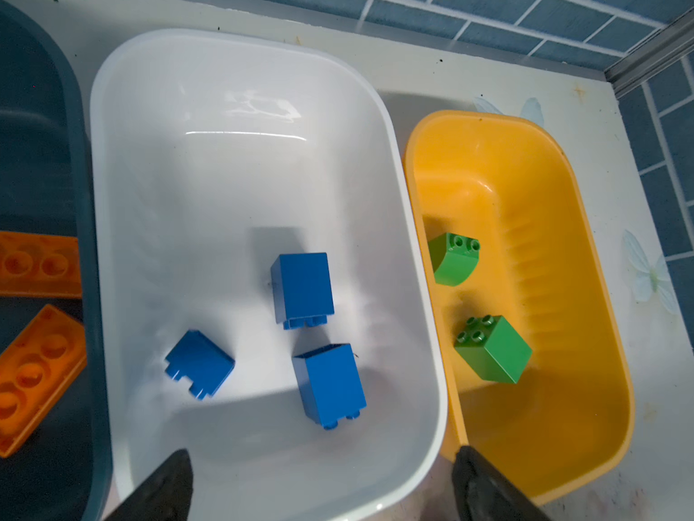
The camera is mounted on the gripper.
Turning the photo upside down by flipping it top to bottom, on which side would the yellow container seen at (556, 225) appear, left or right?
Right.
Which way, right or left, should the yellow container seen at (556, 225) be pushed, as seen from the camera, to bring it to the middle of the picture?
Left.
